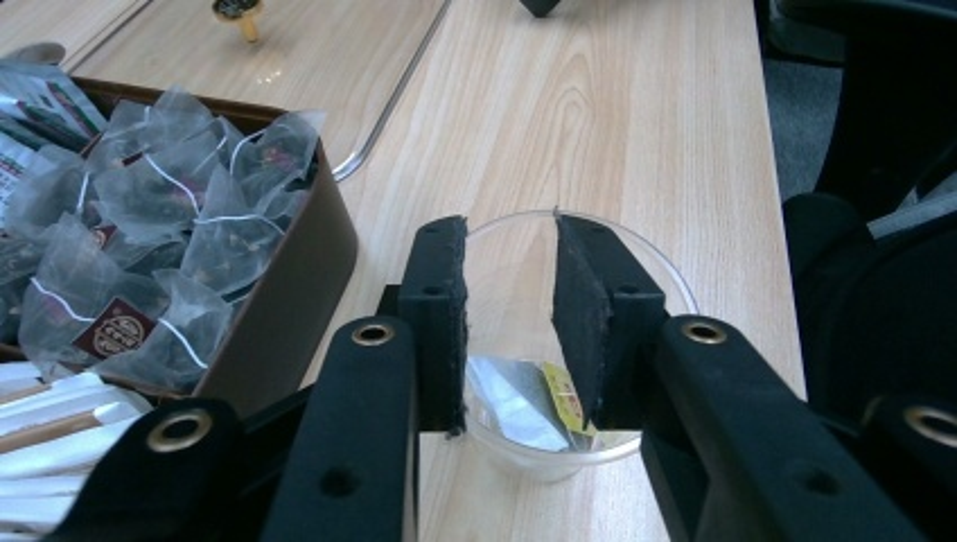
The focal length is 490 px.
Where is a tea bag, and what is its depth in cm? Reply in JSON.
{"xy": [163, 366], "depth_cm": 16.1}
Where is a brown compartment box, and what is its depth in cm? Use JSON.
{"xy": [267, 348], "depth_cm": 18.2}
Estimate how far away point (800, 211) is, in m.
0.325
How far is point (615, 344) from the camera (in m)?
0.083
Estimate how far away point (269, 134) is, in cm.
20.9
